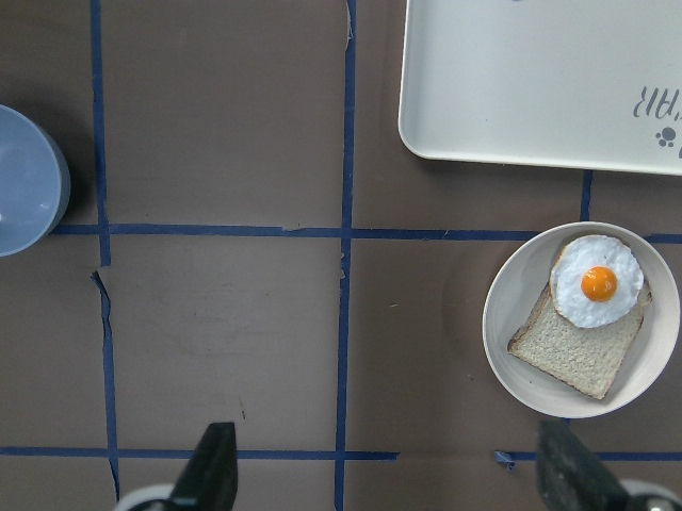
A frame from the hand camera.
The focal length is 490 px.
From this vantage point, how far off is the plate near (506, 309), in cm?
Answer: 50.0 cm.
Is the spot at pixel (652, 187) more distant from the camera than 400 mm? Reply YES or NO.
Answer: YES.
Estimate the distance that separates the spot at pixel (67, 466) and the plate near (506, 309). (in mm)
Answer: 487 mm.
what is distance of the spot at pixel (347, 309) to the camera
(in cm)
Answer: 50.4 cm.
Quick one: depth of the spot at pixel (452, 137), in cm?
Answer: 48.3 cm.
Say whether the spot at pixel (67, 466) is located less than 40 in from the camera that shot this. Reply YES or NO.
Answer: YES.
